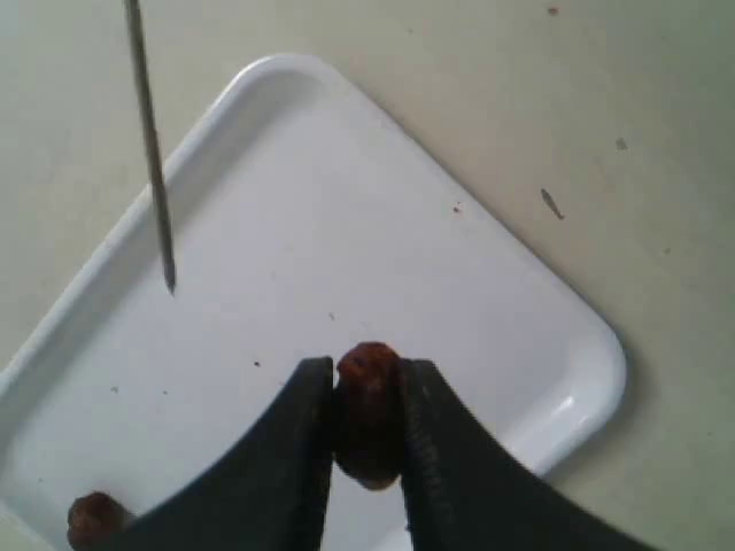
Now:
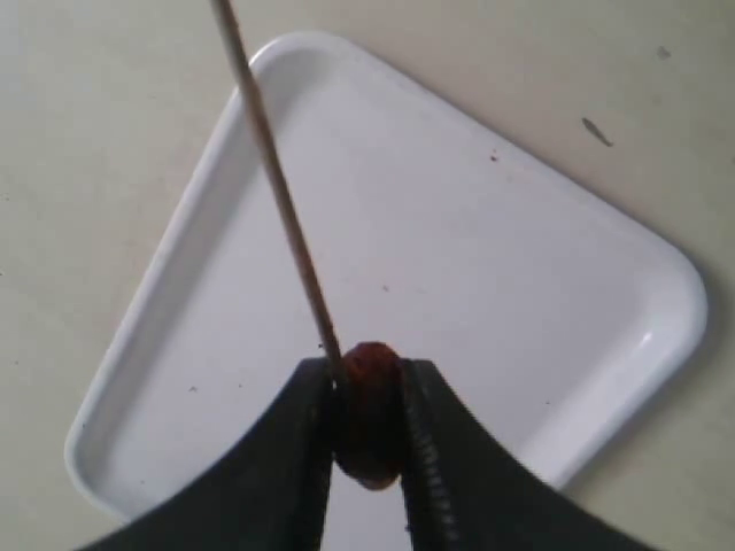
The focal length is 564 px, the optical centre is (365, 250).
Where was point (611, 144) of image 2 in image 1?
[563, 216]
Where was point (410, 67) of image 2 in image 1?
[394, 109]
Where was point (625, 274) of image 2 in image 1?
[557, 338]
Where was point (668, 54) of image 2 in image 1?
[625, 146]
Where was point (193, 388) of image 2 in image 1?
[113, 385]
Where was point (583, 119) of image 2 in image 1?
[542, 190]
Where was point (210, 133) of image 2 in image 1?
[186, 132]
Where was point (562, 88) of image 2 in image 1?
[528, 157]
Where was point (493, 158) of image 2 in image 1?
[456, 210]
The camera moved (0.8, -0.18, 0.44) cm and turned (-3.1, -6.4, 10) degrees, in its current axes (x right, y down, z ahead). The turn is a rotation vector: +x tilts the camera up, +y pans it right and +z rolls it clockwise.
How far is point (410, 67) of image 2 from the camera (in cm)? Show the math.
Same point in image 1: (394, 109)
Lens distortion: small
With the camera's turn undone = (394, 109) rotated by (3.1, 6.4, -10) degrees = (430, 66)
Disparity in x = 430 - 410 = 20 px
Pixels from centre = 430 - 365 = 65 px
Depth = (focal length × move right - pixels from centre × move ahead) / disparity = (564 × 0.8 - 65 × 0.44) / 20 = (451.2 - 28.6) / 20 = 422.6 / 20 = 21.1 cm
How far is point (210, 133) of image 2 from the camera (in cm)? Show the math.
Same point in image 1: (186, 132)
Lens distortion: small
With the camera's turn undone = (186, 132) rotated by (3.1, 6.4, -10) degrees = (232, 131)
Disparity in x = 232 - 210 = 22 px
Pixels from centre = 232 - 365 = -133 px
Depth = (focal length × move right - pixels from centre × move ahead) / disparity = (564 × 0.8 - (-133) × 0.44) / 22 = (451.2 - (-58.52)) / 22 = 509.72 / 22 = 23.2 cm
